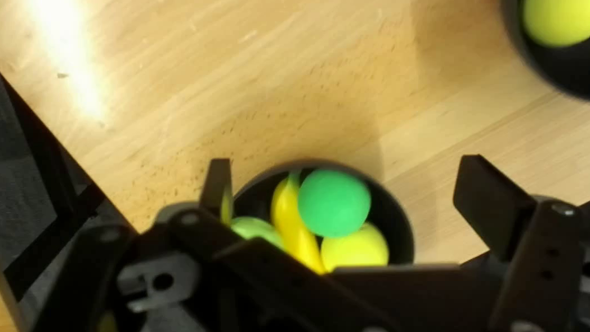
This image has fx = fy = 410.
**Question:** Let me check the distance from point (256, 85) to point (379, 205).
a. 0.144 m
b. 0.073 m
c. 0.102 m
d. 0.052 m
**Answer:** a. 0.144 m

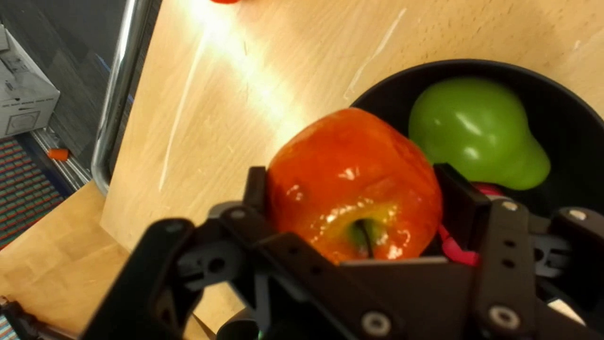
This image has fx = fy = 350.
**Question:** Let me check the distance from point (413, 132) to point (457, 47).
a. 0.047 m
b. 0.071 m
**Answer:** b. 0.071 m

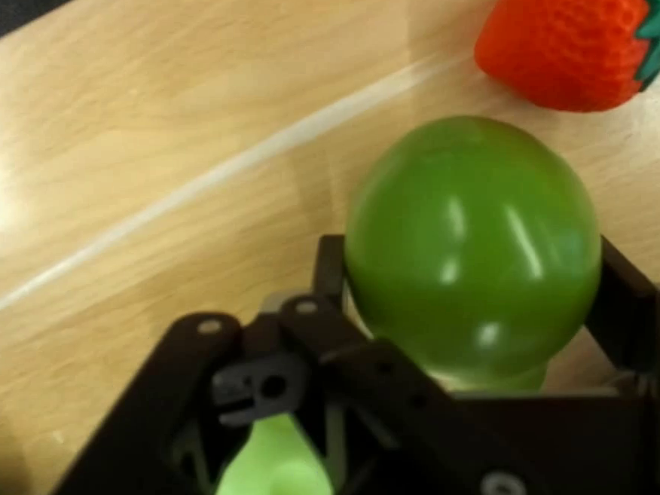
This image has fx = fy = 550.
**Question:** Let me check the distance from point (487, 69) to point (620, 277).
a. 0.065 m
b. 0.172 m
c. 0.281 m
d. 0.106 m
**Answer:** a. 0.065 m

